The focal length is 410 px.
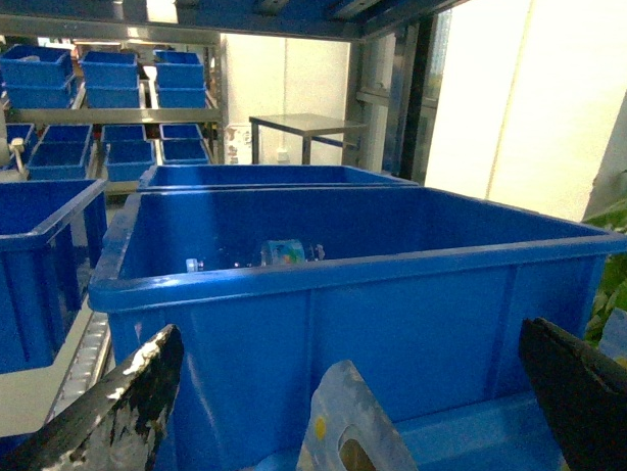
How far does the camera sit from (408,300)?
1.084ft

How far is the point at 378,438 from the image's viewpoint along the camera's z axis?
0.184 meters

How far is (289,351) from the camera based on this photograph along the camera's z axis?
30.4 centimetres

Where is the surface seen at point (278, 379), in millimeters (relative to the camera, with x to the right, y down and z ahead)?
(-27, 109, 309)

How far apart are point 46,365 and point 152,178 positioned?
0.355m

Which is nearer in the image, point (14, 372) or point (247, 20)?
point (14, 372)

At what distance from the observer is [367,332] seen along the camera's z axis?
32.5 cm

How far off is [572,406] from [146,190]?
0.616 metres

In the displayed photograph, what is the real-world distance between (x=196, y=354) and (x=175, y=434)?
2.69 inches

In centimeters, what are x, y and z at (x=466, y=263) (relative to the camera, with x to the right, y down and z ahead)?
(12.2, 2.2, 32.8)

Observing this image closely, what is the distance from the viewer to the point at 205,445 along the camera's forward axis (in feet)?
1.008

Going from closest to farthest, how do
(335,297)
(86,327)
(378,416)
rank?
(378,416)
(335,297)
(86,327)

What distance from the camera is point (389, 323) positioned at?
0.330 metres

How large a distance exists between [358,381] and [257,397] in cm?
12.1

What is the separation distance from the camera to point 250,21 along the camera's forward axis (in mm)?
826

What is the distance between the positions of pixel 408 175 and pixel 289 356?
692 mm

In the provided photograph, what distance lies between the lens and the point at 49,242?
0.497 metres

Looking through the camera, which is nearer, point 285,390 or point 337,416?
point 337,416

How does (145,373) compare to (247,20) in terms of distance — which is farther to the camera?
(247,20)

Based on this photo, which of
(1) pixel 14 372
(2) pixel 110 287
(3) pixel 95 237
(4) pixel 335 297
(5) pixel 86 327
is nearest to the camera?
(2) pixel 110 287

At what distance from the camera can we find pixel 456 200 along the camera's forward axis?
65.2 centimetres

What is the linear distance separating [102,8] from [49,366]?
0.609m

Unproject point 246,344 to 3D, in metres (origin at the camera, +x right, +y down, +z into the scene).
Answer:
(-0.047, 0.078, 0.291)
